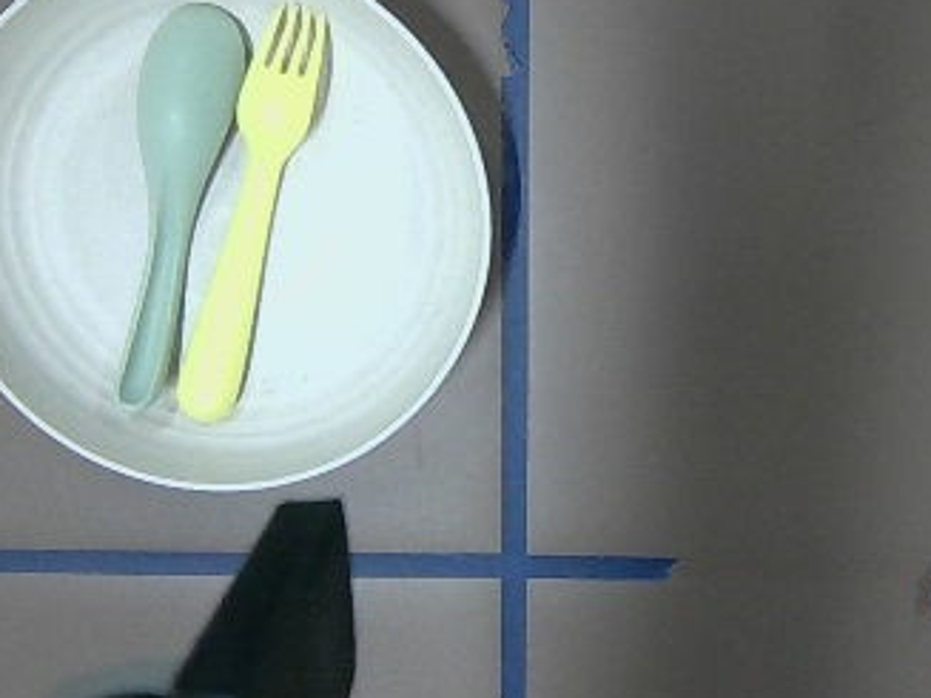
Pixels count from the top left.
Relative to where the jaws point in the wrist view, the spoon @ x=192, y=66 is 0.9 inches up.
With respect to the gripper tips, the lateral displacement of the off-white plate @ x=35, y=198 is 9.5 inches left.
The z-distance from the camera to the spoon is 18.4 inches.
Looking through the camera, the off-white plate is about 19.1 inches away.
